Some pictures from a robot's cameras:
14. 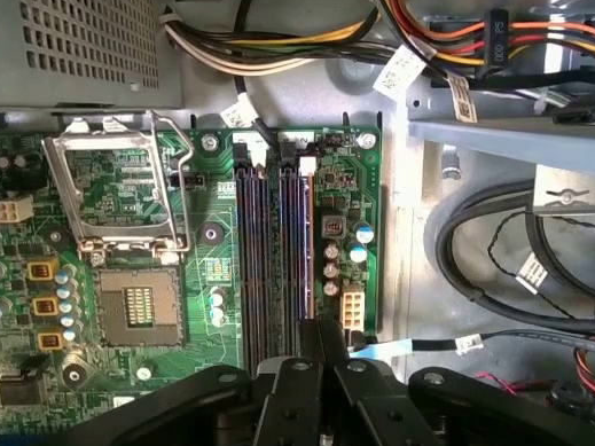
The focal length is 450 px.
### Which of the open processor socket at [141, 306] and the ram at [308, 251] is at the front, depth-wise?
The ram

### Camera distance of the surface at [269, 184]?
0.206 m

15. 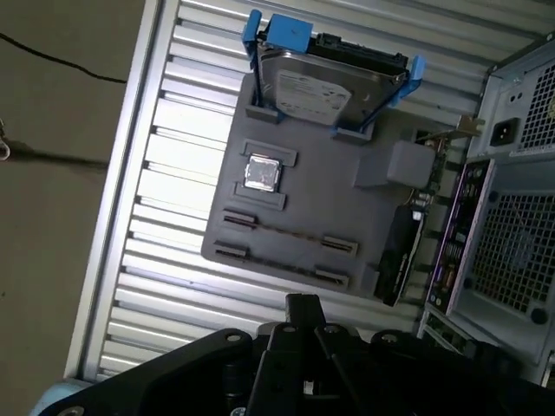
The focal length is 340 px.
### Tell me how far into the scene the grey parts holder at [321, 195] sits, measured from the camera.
0.369 m

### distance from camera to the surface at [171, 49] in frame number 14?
0.190 m

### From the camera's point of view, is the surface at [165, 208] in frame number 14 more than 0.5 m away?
No

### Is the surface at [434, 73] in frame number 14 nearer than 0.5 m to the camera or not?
Yes

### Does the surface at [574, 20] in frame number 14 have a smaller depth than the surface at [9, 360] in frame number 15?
Yes

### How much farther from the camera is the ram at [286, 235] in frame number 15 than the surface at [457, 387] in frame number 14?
0.262 m

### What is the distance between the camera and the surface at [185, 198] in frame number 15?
0.376 m

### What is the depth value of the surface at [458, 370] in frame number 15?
0.088 m

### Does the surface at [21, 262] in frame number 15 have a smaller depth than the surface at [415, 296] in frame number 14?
No

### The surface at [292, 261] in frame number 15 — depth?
0.372 m

